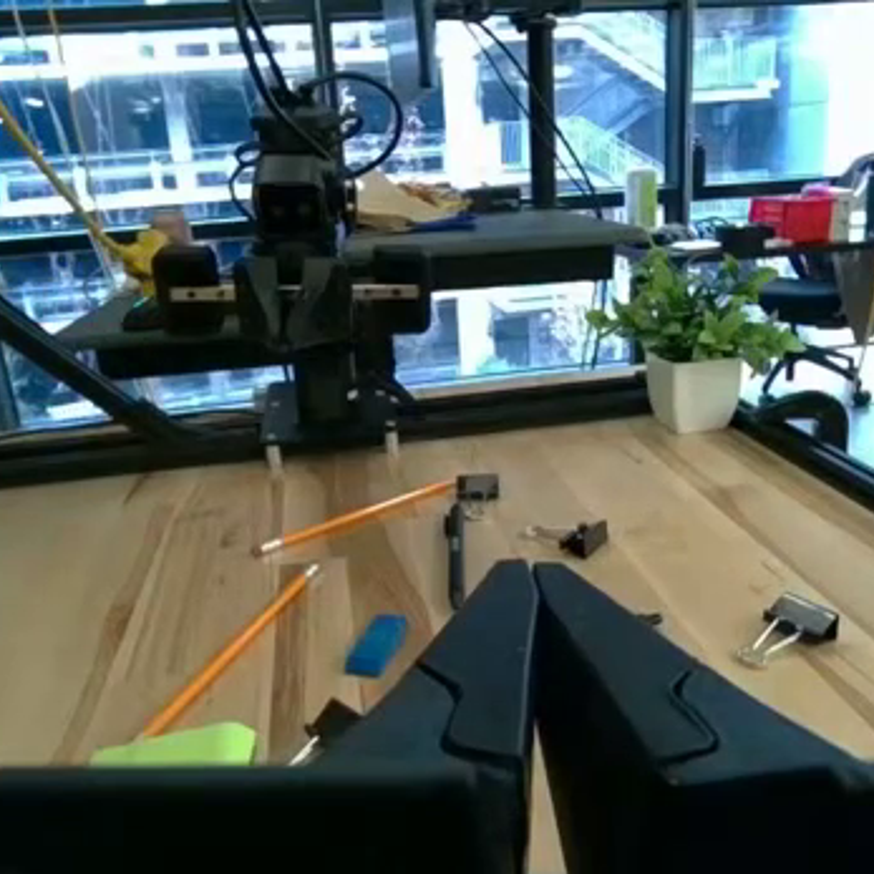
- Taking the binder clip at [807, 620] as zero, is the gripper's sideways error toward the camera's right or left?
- left
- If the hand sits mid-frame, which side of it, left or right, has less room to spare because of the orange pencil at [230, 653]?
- left
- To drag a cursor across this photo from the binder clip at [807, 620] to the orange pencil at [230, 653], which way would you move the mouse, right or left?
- left
